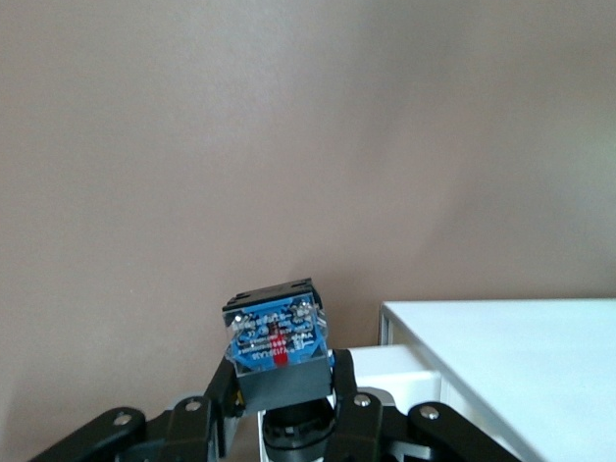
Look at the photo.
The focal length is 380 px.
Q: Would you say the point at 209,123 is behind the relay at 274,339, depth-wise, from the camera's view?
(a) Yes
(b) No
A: a
